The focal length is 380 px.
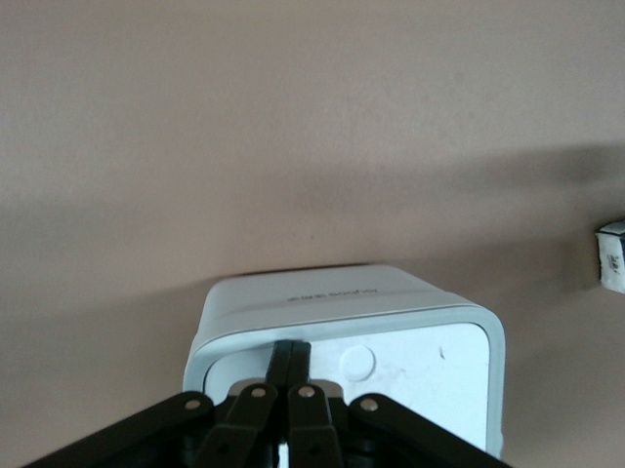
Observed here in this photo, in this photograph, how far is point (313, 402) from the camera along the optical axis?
4.41 inches

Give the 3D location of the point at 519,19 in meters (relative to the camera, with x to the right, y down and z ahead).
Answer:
(0.147, -0.158, 0.271)

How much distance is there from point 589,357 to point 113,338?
39.2 centimetres

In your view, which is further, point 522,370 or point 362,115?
point 522,370

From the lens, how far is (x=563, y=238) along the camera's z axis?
31.0 cm

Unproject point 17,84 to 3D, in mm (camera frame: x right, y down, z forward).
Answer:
(-171, -88, 215)

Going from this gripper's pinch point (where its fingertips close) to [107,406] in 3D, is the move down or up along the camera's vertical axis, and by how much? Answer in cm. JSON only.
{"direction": "down", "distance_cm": 5.3}

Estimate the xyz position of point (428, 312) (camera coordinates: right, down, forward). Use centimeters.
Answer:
(5.1, 3.3, 17.0)

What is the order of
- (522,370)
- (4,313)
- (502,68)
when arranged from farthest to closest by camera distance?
(522,370), (502,68), (4,313)

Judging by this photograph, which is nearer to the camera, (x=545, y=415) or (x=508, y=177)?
(x=508, y=177)

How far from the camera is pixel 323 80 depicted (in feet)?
0.820

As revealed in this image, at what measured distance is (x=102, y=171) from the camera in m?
0.232

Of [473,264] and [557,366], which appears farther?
[557,366]

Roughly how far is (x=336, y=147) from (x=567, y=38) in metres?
0.197

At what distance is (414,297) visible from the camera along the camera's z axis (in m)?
0.186

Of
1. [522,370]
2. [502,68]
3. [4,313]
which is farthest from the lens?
[522,370]

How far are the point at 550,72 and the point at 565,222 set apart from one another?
11.9cm

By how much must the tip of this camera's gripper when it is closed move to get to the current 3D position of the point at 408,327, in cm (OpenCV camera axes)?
(5.2, -2.3, 0.3)

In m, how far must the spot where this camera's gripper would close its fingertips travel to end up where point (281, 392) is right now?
0.043

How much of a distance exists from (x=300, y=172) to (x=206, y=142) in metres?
0.063

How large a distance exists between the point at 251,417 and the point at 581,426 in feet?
1.252

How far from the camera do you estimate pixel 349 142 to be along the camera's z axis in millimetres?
260

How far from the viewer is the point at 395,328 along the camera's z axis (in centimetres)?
16.6

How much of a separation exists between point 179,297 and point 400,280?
0.146 m

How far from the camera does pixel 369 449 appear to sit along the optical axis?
0.354 ft

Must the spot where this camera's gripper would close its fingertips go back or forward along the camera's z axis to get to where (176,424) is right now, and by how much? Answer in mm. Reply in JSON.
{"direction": "back", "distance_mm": 63}

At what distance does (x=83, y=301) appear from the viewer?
242mm
